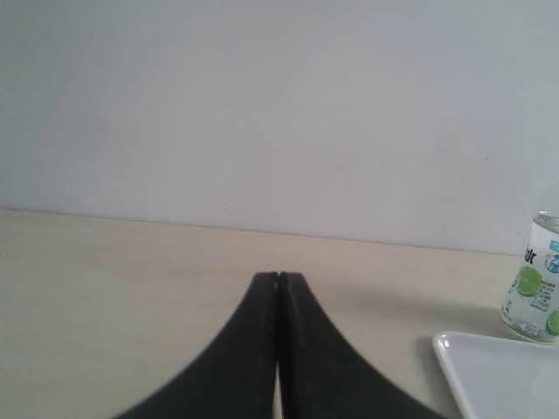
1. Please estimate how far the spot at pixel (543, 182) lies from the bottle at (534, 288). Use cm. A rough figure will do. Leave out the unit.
27
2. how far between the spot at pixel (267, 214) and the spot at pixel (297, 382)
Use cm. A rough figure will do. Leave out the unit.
64
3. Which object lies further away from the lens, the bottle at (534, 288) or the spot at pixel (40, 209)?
spot at pixel (40, 209)
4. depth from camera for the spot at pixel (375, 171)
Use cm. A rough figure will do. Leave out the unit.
69
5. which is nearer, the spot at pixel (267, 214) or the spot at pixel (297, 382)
spot at pixel (297, 382)
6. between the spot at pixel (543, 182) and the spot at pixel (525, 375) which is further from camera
spot at pixel (543, 182)
